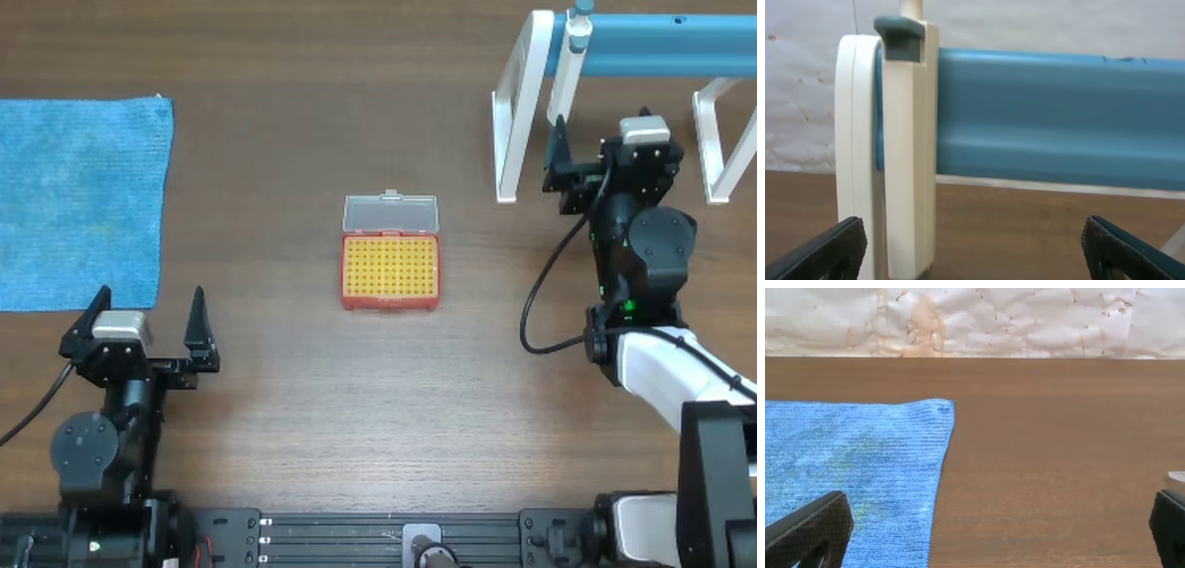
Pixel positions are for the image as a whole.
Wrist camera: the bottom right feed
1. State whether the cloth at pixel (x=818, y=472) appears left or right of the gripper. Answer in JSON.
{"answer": "left"}
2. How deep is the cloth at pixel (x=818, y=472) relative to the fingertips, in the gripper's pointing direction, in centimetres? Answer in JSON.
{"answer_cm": 18.2}
